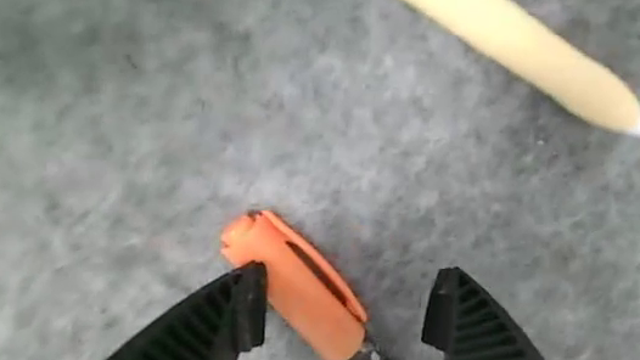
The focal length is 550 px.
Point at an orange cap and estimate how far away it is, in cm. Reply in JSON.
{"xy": [309, 293], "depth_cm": 12.3}
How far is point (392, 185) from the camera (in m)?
0.124
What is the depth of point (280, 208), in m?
0.122
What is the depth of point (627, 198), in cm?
13.2
